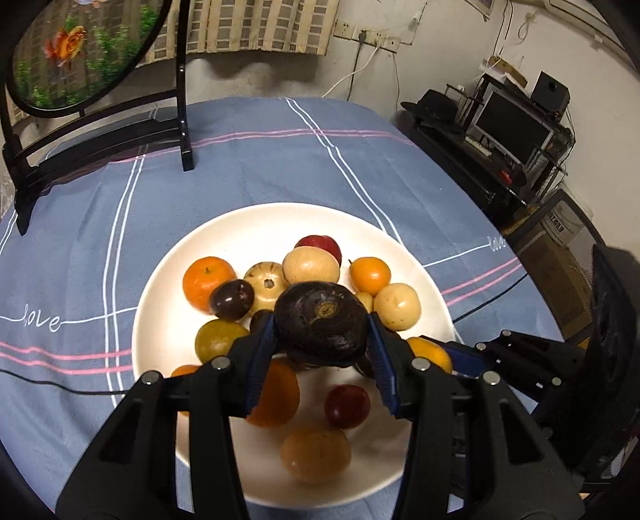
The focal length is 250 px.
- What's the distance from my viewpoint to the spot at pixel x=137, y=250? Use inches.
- Depth: 8.0in.
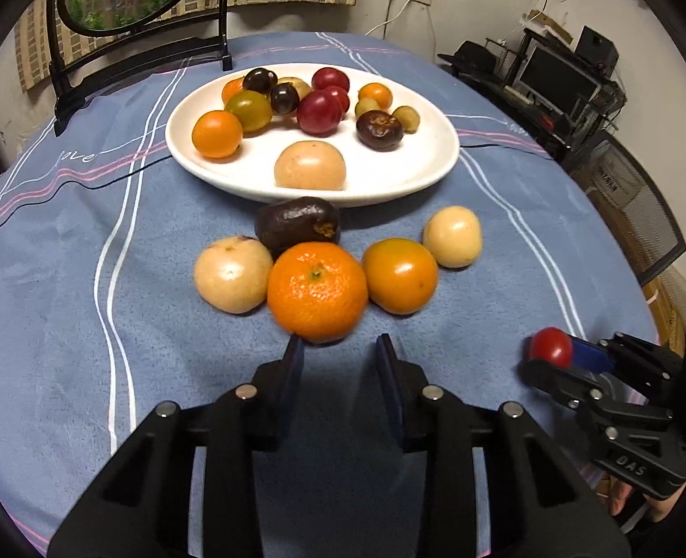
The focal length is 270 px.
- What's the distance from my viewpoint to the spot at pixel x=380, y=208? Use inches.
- Depth: 7.1in.
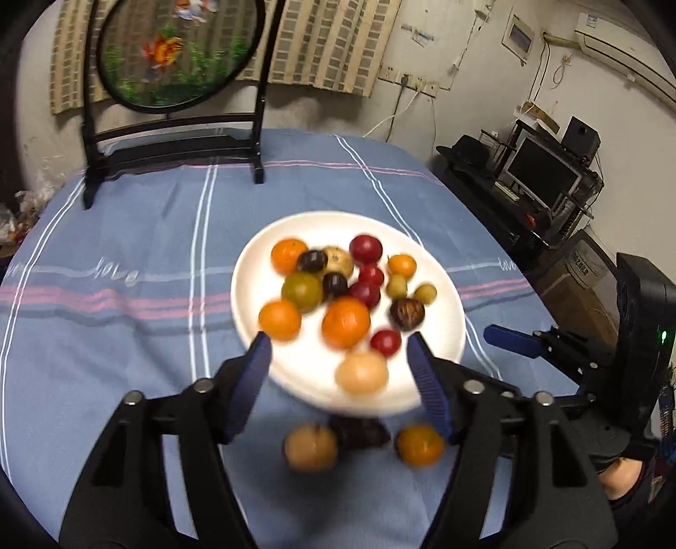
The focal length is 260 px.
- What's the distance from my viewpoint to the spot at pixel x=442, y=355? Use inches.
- Depth: 9.6in.
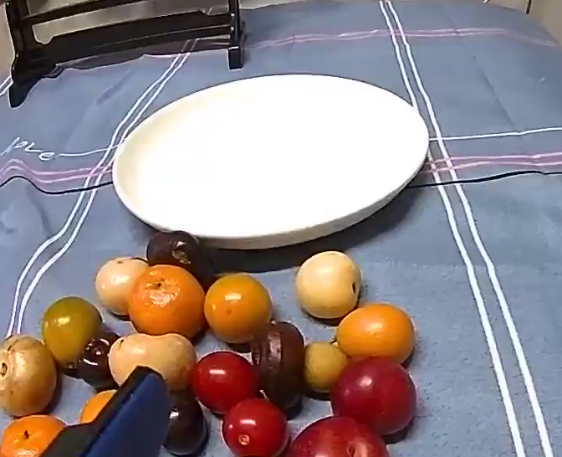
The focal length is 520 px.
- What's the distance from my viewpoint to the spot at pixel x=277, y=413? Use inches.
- Depth: 8.8in.
